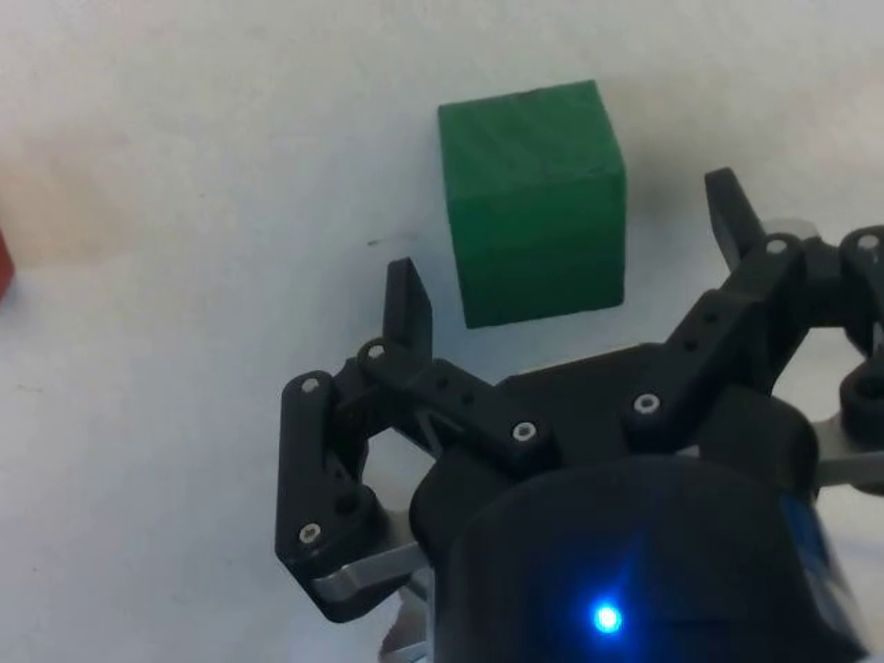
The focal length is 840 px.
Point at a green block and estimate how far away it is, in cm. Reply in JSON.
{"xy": [533, 200], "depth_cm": 22.3}
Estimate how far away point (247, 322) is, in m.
0.31
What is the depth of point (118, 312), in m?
0.30
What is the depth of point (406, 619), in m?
0.45
